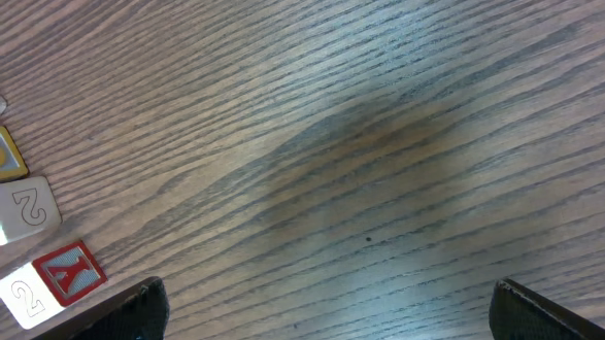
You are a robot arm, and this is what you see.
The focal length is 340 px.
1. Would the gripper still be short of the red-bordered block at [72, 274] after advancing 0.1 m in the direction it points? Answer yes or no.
No
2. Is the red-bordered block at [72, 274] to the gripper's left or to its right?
Left
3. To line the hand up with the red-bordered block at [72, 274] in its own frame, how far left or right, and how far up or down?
0.141 m to the left and 0.055 m down
